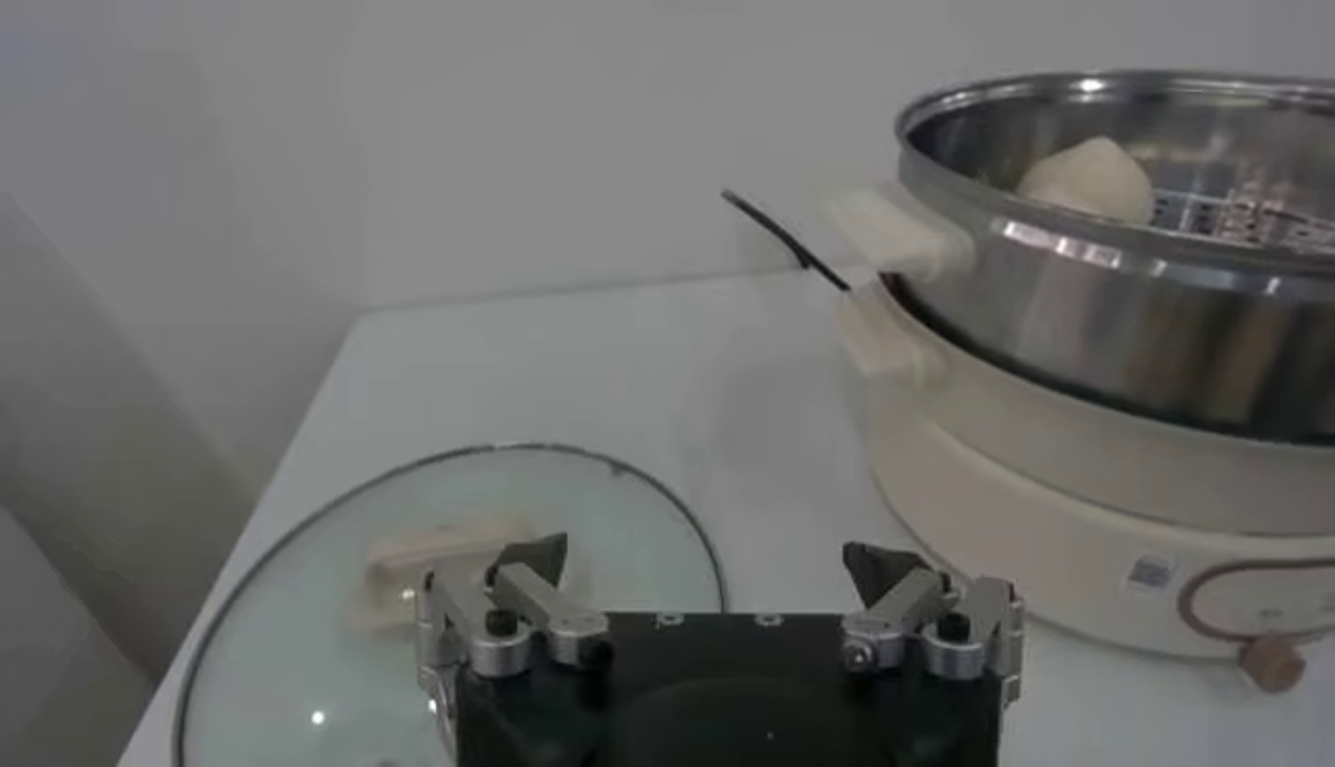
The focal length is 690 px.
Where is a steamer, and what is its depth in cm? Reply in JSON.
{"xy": [1127, 271], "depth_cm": 26.3}
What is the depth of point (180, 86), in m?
0.555
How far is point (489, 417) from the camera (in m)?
0.539
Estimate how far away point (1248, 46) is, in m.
0.645
